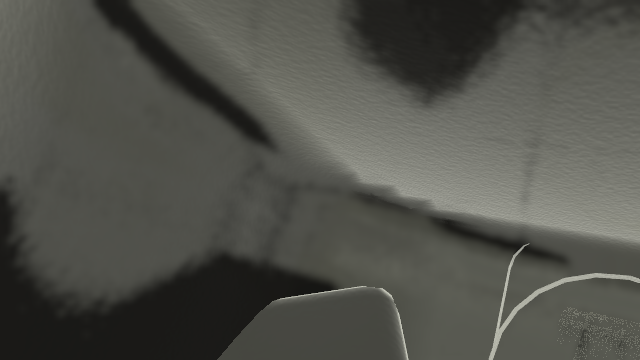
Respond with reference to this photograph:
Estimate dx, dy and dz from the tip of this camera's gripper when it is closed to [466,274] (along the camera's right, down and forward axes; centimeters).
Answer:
(2.0, 0.9, -9.4)

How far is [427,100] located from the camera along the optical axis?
0.04 metres

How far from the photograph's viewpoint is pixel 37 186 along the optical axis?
3.2cm

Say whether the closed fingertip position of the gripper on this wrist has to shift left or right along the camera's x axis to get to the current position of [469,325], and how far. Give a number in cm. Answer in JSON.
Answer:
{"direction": "right", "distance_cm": 2.0}

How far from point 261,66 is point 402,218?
0.03 m

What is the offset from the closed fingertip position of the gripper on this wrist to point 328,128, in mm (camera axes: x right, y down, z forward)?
(3, -7, -112)

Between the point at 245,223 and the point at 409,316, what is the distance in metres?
0.02

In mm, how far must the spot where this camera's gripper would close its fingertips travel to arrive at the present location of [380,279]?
96

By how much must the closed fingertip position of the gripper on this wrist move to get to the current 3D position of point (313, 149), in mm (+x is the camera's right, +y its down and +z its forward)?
(1, -6, -105)

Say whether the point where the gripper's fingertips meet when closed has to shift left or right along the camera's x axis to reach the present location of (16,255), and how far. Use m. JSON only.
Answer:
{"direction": "left", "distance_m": 0.016}

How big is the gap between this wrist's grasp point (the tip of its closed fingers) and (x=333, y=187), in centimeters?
9.8

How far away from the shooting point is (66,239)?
0.114ft

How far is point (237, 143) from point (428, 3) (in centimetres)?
2.7

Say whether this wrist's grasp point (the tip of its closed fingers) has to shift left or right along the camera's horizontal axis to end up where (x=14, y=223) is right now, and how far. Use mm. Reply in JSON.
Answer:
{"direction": "left", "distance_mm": 16}

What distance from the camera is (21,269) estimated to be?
3.2 centimetres

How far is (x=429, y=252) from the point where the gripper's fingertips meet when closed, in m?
0.10

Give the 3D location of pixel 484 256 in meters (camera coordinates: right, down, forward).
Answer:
(0.020, 0.009, 0.064)
